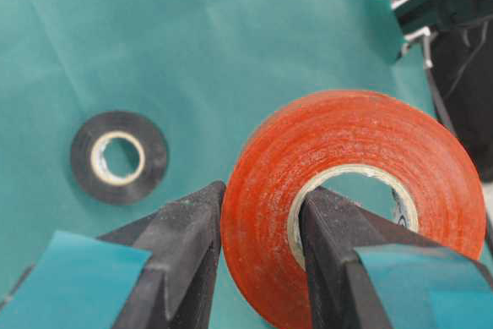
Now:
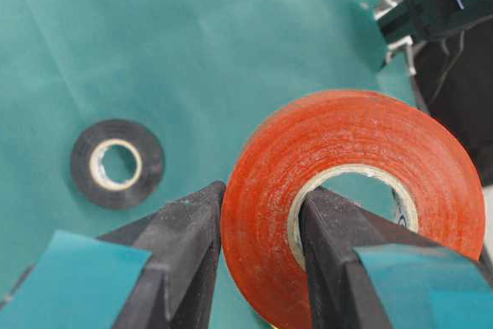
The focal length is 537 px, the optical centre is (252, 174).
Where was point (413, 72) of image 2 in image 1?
[429, 65]
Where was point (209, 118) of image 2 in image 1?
[216, 111]
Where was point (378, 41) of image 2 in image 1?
[394, 32]
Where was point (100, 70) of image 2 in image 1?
[103, 60]
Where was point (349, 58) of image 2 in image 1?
[363, 50]
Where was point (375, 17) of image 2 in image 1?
[391, 6]
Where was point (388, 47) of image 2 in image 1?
[405, 38]
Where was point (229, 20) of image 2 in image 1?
[237, 9]
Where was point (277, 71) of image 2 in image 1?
[287, 62]
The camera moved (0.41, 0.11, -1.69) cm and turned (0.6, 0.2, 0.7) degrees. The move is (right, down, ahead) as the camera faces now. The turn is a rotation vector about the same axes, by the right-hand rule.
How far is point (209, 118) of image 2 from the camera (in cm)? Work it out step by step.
Same point in image 1: (216, 111)
Lens distortion: small
Corrected for the turn = (216, 111) rotated by (-0.6, -0.2, -0.7) degrees = (213, 117)
Shift in x = 213 - 209 = 4 px, too small to triangulate
Depth ≈ 41.3 cm
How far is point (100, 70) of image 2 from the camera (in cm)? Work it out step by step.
Same point in image 1: (103, 60)
Lens distortion: small
Corrected for the turn = (103, 60) rotated by (-0.6, -0.2, -0.7) degrees = (100, 68)
Shift in y = 68 - 70 = -2 px, too small to triangulate
Depth ≈ 40.9 cm
